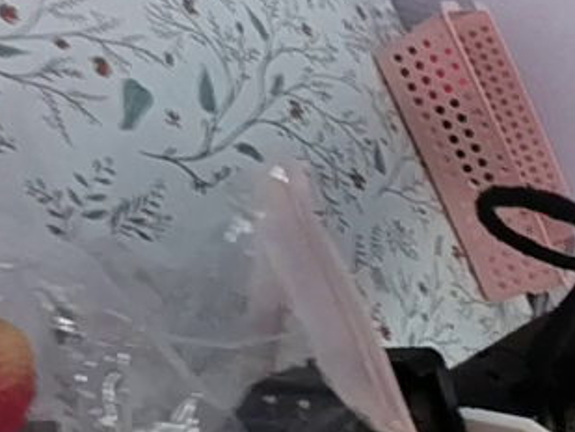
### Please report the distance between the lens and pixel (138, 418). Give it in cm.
about 23 cm

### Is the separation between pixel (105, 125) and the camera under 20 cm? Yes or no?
no

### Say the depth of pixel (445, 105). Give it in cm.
about 55 cm

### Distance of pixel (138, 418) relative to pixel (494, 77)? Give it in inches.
about 24 in

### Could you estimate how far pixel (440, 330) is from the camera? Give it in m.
about 0.49 m

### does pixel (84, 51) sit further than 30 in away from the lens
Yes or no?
no

